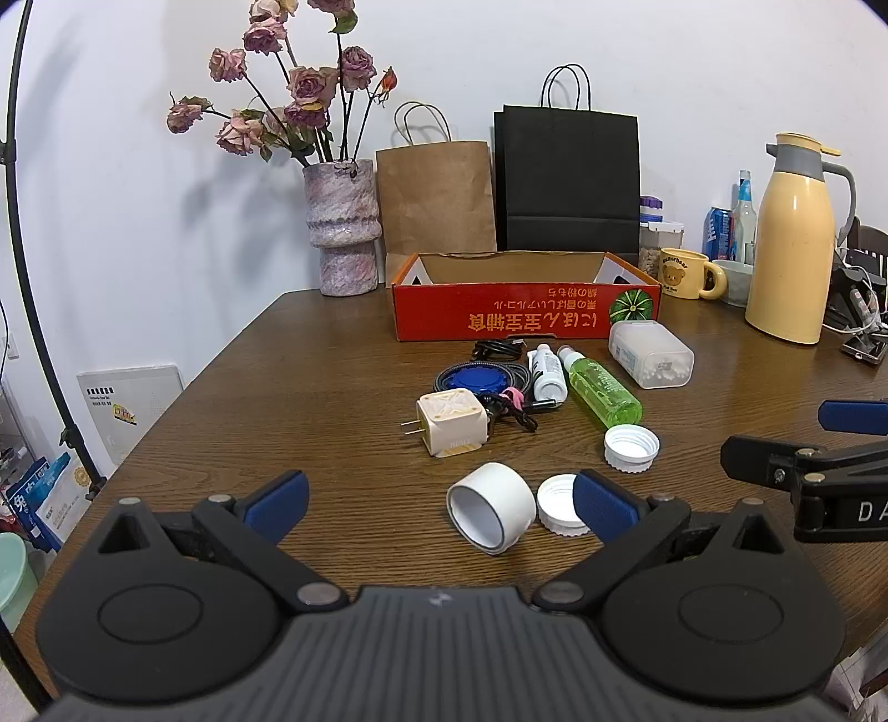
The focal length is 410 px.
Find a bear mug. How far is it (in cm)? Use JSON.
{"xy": [685, 272], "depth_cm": 62.4}
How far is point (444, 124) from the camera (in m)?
0.688
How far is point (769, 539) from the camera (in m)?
0.065
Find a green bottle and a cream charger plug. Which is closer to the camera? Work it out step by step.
Green bottle: pixel (602, 389), depth: about 31.5 cm
Cream charger plug: pixel (450, 422), depth: about 28.5 cm
Comparison: 28.5 < 31.5
Closer: cream charger plug
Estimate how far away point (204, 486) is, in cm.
26.8
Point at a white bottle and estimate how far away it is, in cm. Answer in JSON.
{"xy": [546, 369], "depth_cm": 35.4}
